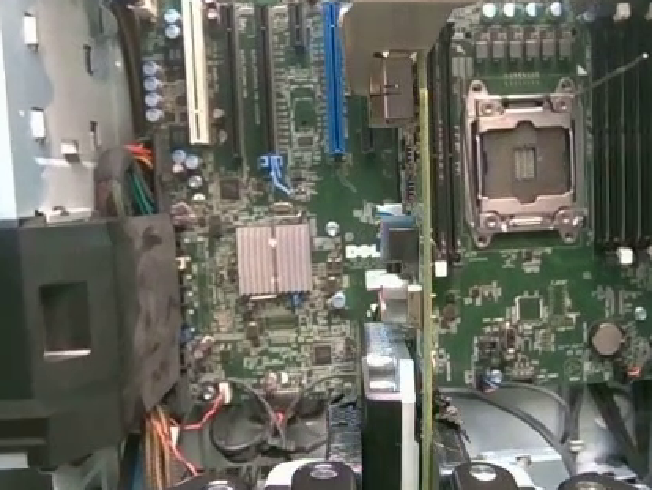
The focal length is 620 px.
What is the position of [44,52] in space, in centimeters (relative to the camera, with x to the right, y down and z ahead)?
(-12.2, -8.3, 27.3)

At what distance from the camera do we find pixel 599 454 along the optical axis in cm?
41.3

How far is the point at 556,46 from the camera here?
371mm

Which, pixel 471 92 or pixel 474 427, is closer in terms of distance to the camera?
pixel 471 92

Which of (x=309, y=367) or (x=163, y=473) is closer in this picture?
(x=163, y=473)

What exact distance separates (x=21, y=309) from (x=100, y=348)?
3.8 cm

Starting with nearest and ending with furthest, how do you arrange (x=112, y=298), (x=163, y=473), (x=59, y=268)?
(x=59, y=268) → (x=112, y=298) → (x=163, y=473)

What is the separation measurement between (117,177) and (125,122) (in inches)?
2.46

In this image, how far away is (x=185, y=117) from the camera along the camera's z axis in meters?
0.381

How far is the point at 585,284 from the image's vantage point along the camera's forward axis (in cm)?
38.6

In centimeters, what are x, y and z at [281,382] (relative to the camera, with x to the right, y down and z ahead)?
(-2.8, 8.6, 39.5)

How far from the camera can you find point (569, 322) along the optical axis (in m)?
0.389

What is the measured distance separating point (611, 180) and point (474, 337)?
13.1cm

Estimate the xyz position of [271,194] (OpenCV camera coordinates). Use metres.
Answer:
(-0.033, -0.031, 0.384)

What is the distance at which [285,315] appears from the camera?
391 millimetres

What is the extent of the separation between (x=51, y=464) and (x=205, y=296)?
15.0cm

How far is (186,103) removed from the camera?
1.245ft

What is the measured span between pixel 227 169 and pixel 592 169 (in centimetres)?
22.7

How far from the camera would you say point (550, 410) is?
40.2 cm

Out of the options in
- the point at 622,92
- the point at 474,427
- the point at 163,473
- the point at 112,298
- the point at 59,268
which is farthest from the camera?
the point at 474,427

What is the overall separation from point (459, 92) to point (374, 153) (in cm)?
6.4

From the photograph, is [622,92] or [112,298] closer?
[112,298]

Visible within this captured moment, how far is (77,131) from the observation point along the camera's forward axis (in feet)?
0.999
